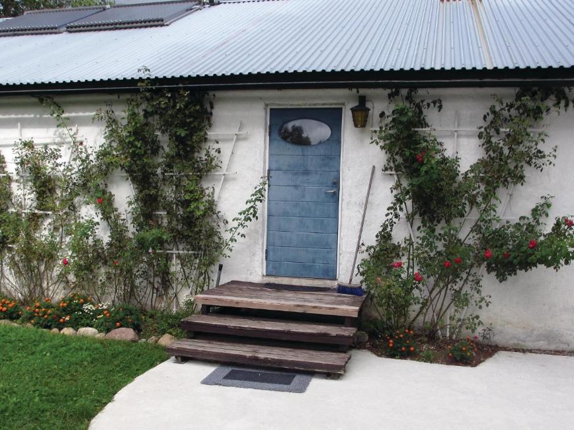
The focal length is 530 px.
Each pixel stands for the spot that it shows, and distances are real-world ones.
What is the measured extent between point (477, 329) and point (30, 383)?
4.38 m

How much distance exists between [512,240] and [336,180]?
1991 mm

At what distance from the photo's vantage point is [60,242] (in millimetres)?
6926

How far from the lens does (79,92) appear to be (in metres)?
6.63

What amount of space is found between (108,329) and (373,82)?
13.3ft

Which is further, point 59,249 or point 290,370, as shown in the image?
point 59,249

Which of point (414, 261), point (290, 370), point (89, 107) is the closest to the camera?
point (290, 370)

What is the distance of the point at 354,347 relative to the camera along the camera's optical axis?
5507 mm

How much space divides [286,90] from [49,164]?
3353 millimetres

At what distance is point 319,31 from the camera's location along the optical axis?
24.9 feet

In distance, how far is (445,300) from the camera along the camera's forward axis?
5757mm

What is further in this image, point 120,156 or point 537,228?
point 120,156

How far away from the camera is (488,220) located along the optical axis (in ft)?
17.8

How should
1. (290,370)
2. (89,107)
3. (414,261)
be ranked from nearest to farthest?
(290,370) < (414,261) < (89,107)

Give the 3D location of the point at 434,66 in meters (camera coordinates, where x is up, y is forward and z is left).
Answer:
(1.54, 5.45, -1.52)

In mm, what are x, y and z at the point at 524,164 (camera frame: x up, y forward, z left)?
(533, 5509, -2480)

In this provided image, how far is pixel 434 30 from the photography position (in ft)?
23.0

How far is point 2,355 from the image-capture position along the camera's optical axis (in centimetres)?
506

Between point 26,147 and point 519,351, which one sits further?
point 26,147

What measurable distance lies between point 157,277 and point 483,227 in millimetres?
3880

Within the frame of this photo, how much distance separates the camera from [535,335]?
552 cm

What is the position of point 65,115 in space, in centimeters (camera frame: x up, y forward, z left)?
(132, 695, 293)

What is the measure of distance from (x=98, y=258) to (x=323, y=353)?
3403 mm
